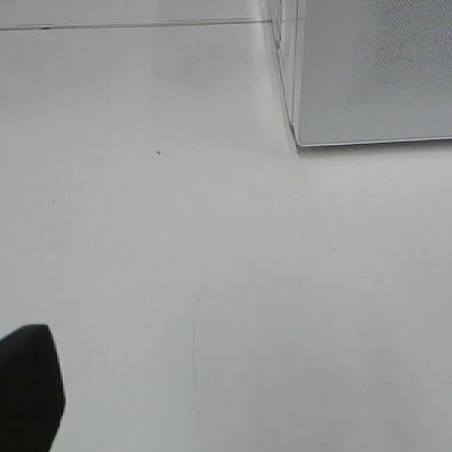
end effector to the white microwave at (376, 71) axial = 0.385 m
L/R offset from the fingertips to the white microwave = 0.084 m right
